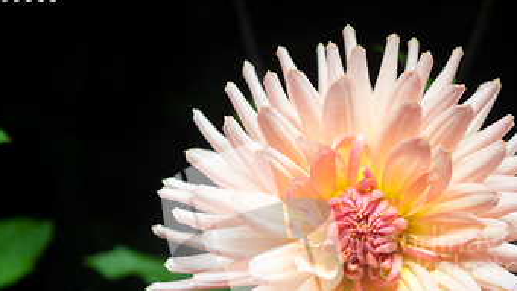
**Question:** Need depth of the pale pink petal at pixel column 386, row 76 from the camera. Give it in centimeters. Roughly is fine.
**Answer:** ~20 cm.

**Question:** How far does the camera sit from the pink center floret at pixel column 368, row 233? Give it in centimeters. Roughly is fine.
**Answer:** ~20 cm.

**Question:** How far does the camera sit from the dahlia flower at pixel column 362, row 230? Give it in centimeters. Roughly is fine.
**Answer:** ~20 cm.

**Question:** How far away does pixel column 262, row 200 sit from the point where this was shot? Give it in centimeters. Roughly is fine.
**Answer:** ~19 cm.

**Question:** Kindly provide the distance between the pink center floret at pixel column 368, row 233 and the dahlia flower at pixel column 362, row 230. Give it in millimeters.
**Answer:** ~2 mm.

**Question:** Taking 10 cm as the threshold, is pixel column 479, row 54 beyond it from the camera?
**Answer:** Yes.

